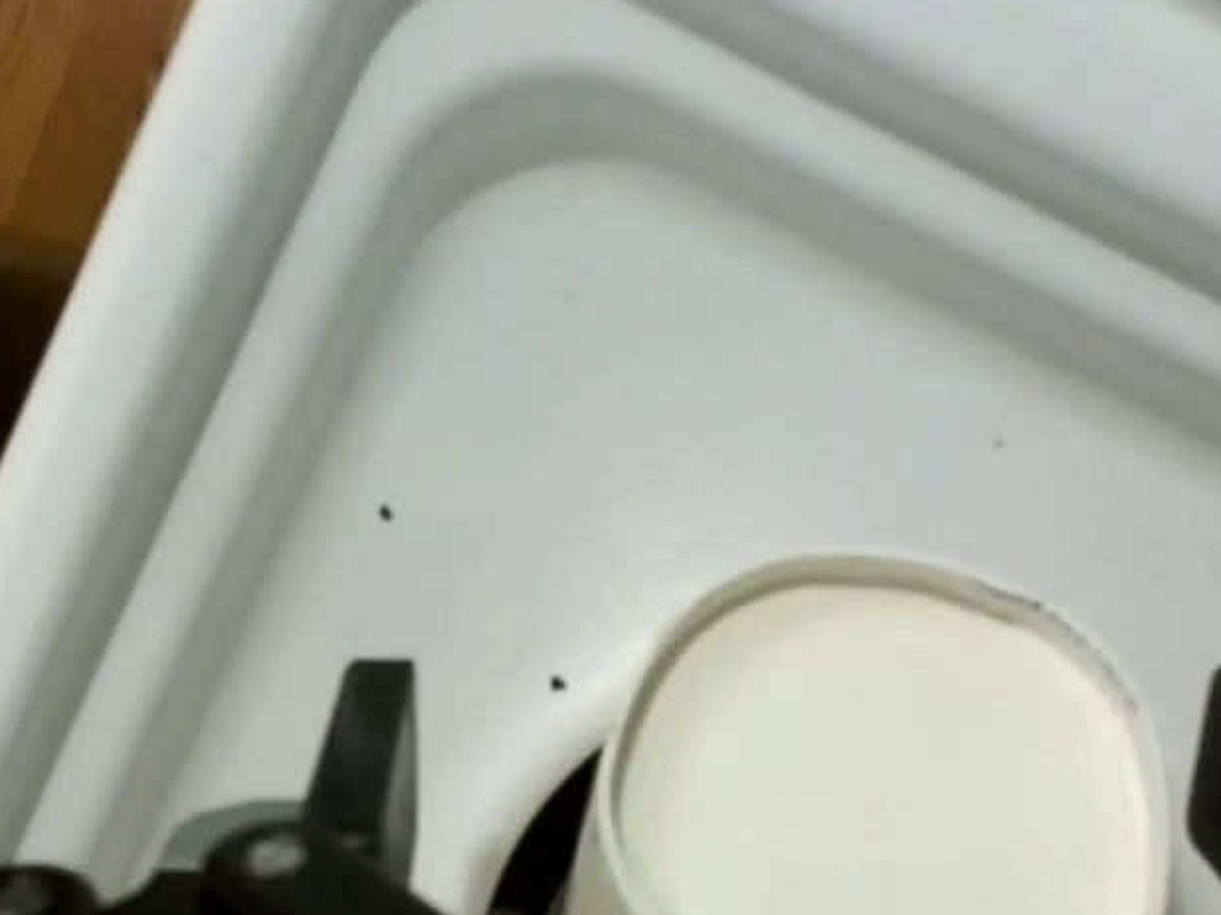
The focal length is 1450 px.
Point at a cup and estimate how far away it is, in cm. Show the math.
Position in the image: (881, 816)
Opposite edges: (592, 798), (1166, 798)
Size in the image = 1166 - 592 = 574 px
Actual size ≈ 6.0 cm
Depth = focal length · actual size / size in the image = 1450 · 6.0 / 574 = 15.2 cm
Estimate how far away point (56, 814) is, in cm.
19.8
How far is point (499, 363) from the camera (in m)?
0.202
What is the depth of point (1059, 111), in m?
0.177
